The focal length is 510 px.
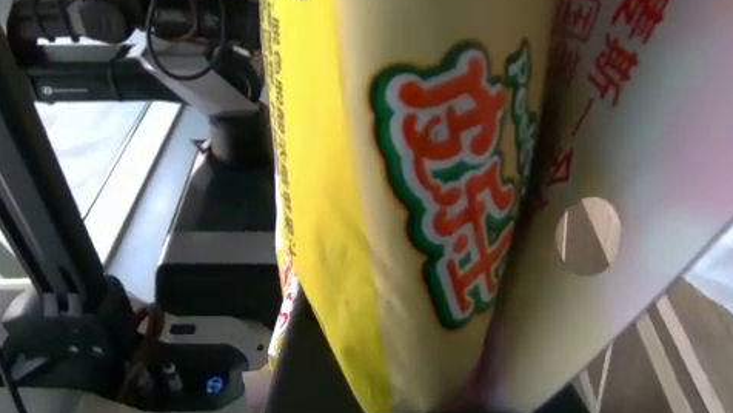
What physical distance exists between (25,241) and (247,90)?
0.307 m

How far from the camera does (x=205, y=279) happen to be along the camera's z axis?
1.743 feet

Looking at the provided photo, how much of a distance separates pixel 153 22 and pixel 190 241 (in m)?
0.237

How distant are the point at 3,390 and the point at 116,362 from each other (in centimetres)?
8.5

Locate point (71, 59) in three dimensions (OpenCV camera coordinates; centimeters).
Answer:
(-33.0, -16.4, 53.8)

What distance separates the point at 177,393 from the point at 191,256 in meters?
0.148

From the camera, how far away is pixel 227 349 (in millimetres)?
476

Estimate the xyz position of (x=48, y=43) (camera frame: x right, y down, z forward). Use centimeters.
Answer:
(-35.4, -18.1, 53.4)

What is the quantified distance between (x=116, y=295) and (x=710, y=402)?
1.616 ft

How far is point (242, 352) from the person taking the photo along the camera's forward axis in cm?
47.5

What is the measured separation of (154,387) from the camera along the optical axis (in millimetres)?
445

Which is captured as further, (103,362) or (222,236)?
(222,236)

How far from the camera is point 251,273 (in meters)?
0.535

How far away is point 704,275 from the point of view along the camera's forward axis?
17.96 inches

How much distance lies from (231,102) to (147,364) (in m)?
0.299

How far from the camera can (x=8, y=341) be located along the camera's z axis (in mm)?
382

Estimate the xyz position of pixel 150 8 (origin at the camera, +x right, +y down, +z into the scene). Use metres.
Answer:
(-0.221, -0.202, 0.497)

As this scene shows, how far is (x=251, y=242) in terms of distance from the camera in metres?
0.558

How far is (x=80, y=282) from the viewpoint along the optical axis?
345 millimetres
